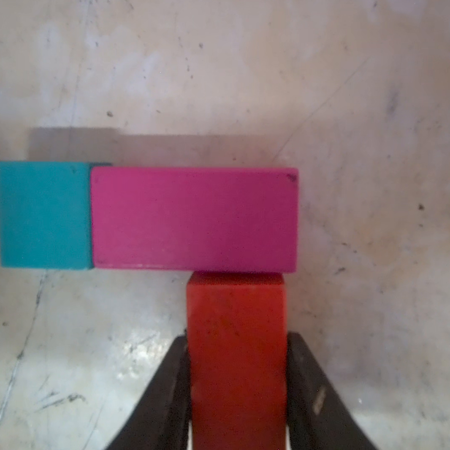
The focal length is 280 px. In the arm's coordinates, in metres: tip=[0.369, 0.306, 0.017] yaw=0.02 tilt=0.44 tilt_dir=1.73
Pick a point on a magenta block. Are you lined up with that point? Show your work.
Magenta block: pixel (194, 219)
Spot straight below the gripper: (235, 360)
Gap right in the picture ≈ -0.011 m
Gap up in the picture ≈ 0.045 m
Picture right, in the arm's axes = (cos(yaw), sin(yaw)) = (cos(0.02), sin(0.02)) = (1.000, 0.020)
Picture up, in the arm's axes = (-sin(yaw), cos(yaw)) = (-0.020, 1.000)
Move = gap right × picture right + gap up × picture up = -0.011 × (1.000, 0.020) + 0.045 × (-0.020, 1.000) = (-0.012, 0.045) m
Target = tip + move = (0.369, 0.306) + (-0.012, 0.045) = (0.357, 0.351) m
Length of the move = √((-0.012)² + 0.045²) = 0.047 m
Lined up (within 0.02 m)? 0.047 ≥ 0.02, so no
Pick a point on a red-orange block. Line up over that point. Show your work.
Red-orange block: pixel (237, 298)
Spot straight below the gripper: (235, 360)
Gap right in the picture ≈ 0.001 m
Gap up in the picture ≈ 0.024 m
Picture right, in the arm's axes = (cos(yaw), sin(yaw)) = (cos(0.02), sin(0.02)) = (1.000, 0.020)
Picture up, in the arm's axes = (-sin(yaw), cos(yaw)) = (-0.020, 1.000)
Move = gap right × picture right + gap up × picture up = 0.001 × (1.000, 0.020) + 0.024 × (-0.020, 1.000) = (0.001, 0.024) m
Target = tip + move = (0.369, 0.306) + (0.001, 0.024) = (0.370, 0.330) m
Length of the move = √(0.001² + 0.024²) = 0.024 m
Lined up before the move (within 0.02 m)? 0.024 ≥ 0.02, so no
